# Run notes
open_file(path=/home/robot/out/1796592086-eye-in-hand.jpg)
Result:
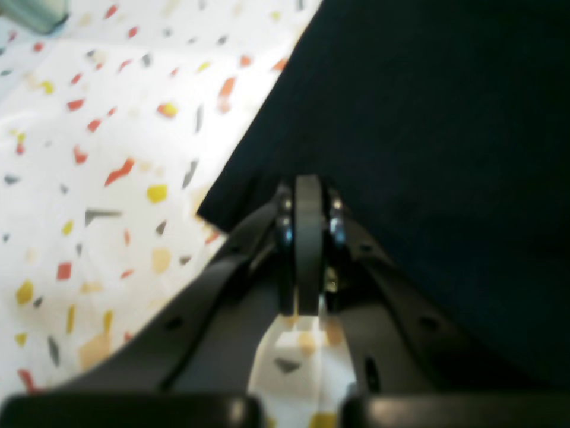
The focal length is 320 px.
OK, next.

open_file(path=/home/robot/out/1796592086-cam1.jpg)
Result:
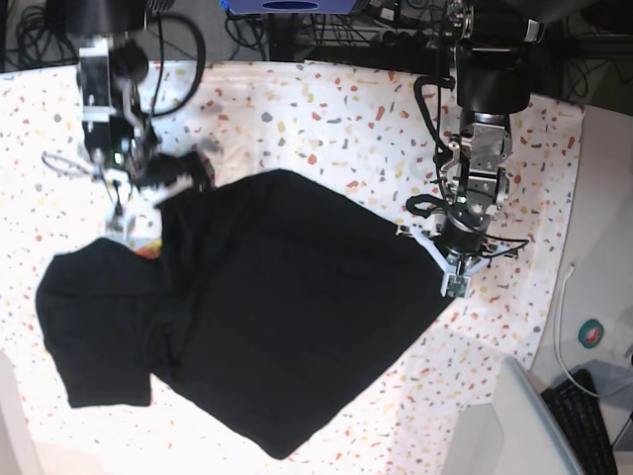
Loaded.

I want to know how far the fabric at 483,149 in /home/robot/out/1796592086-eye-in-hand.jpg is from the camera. 118 millimetres.
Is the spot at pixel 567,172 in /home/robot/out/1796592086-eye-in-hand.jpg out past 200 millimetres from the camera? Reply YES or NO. NO.
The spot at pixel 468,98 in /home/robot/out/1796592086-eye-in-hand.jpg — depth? 124 millimetres.
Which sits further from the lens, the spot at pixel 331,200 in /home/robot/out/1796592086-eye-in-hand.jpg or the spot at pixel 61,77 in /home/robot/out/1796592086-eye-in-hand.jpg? The spot at pixel 61,77 in /home/robot/out/1796592086-eye-in-hand.jpg.
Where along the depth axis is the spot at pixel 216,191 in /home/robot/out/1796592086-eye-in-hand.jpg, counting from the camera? 154 millimetres.
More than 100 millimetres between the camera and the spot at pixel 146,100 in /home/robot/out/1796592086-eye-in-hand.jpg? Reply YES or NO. YES.
